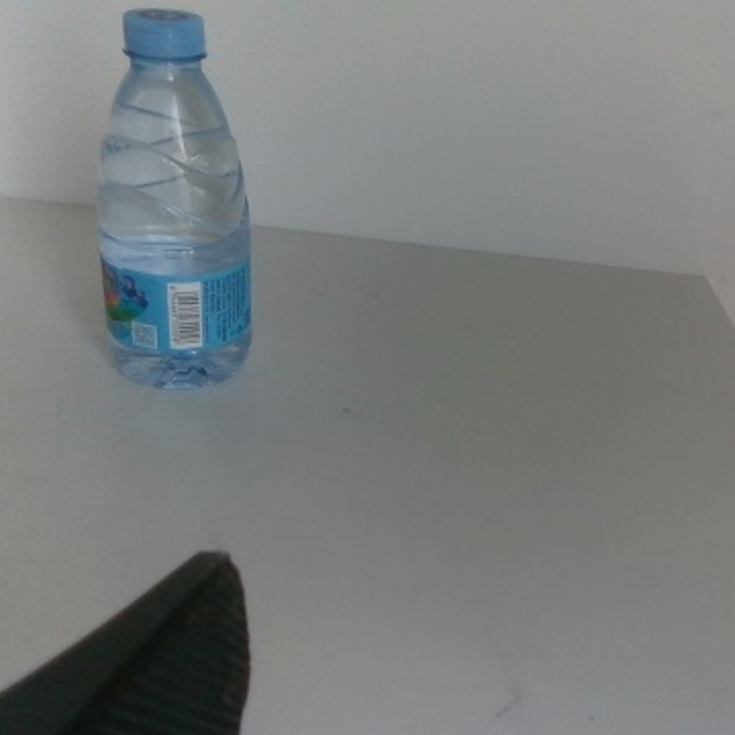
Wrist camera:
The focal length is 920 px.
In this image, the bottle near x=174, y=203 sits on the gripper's left.
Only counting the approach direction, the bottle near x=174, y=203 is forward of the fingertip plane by 302 mm.
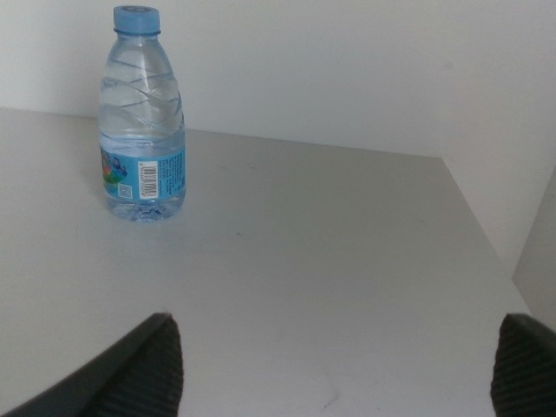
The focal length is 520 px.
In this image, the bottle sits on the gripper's left.
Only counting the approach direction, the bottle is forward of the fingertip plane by 301 mm.
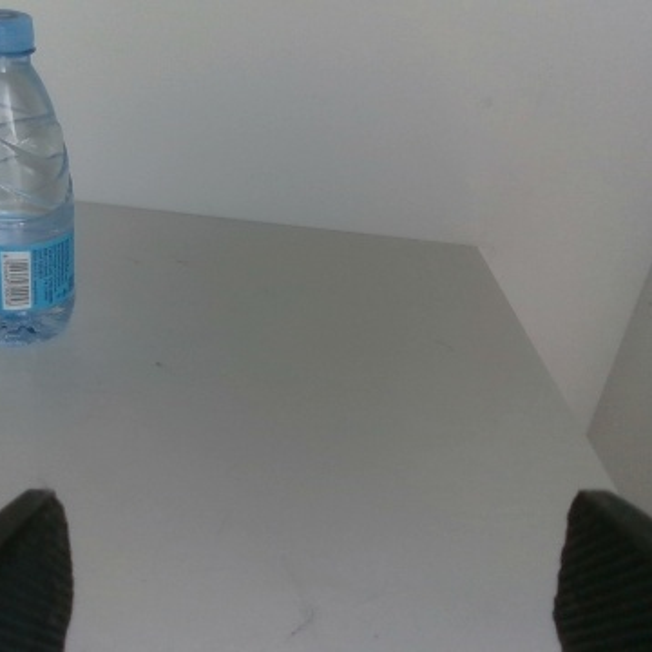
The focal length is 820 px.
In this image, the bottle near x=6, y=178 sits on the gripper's left.
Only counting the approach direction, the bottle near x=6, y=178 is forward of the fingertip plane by 301 mm.
